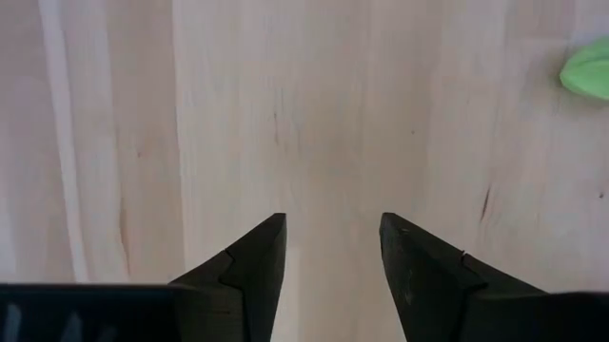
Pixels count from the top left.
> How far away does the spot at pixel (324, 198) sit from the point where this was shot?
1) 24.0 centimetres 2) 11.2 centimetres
1)
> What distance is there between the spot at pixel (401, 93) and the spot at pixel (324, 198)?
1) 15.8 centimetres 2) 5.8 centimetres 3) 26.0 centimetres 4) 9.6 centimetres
4)
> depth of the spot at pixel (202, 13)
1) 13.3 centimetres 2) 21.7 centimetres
2)
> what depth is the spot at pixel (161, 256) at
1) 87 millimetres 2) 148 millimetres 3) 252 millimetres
3)
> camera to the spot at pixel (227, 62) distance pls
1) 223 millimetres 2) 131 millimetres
1)
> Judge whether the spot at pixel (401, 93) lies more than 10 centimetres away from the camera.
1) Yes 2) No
1)
